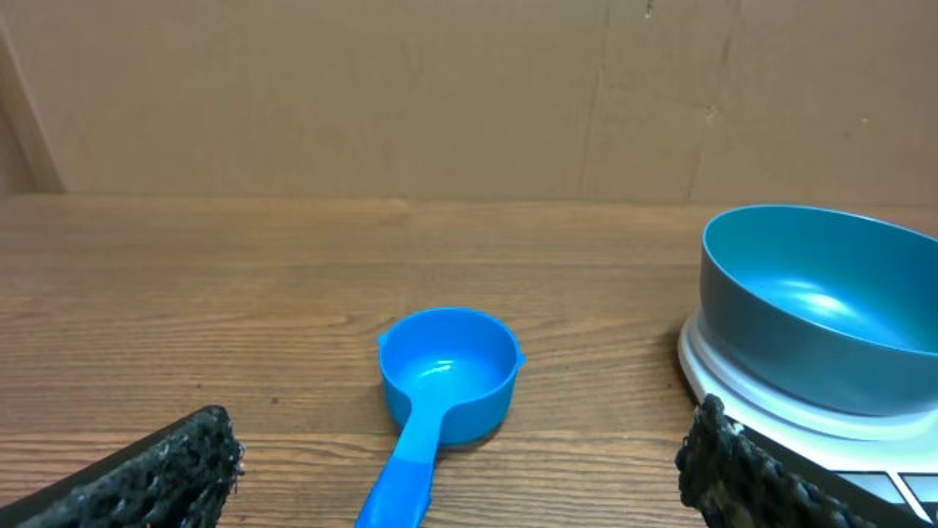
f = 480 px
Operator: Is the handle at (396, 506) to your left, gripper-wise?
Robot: yes
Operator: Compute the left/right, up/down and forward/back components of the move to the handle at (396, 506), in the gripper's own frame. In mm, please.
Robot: Using the gripper's own axes, the move from the fingertips to the handle at (396, 506) is 31 mm to the left, 111 mm down and 67 mm forward.
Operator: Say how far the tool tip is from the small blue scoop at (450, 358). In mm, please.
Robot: Around 240 mm, I'd say.
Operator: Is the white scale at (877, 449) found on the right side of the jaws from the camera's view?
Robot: yes
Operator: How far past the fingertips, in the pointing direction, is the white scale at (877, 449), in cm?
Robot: 12.3 cm along the approach axis.
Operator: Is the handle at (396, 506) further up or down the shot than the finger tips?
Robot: In the shot, the handle at (396, 506) appears further down.
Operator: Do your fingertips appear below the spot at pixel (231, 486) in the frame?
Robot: No.
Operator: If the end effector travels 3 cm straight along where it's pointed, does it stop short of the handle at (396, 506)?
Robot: yes
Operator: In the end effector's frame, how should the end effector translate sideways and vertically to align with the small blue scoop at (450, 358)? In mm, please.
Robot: It's 14 mm to the left and 133 mm down.
